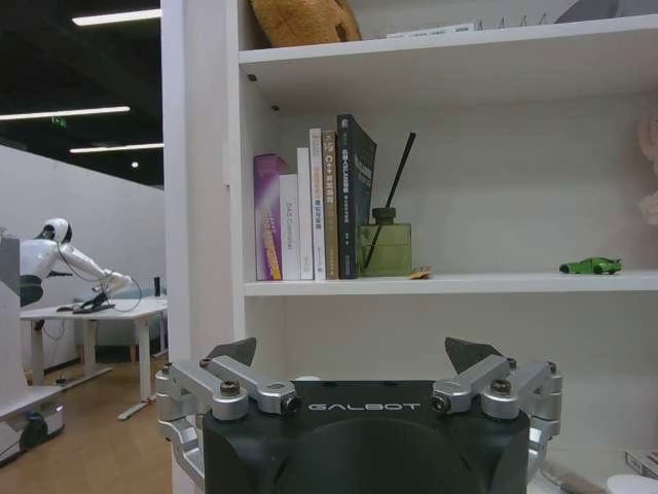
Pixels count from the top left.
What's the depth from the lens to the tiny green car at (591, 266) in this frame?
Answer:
596 millimetres
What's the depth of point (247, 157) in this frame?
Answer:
629 millimetres
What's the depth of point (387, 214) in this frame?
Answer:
690 millimetres
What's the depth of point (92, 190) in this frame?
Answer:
4441 millimetres
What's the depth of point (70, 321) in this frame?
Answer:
4078 millimetres
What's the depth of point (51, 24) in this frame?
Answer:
4020 millimetres
